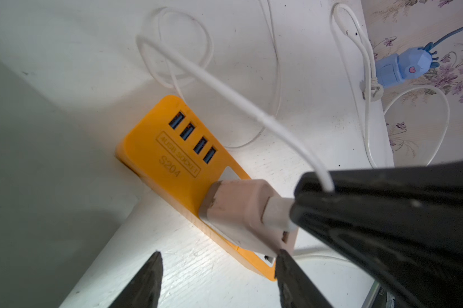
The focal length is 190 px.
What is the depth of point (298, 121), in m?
0.252
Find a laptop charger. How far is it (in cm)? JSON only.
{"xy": [237, 222], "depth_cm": 8.5}
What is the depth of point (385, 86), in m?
0.425
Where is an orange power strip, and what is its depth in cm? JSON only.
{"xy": [164, 152], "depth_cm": 10.6}
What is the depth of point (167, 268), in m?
0.134
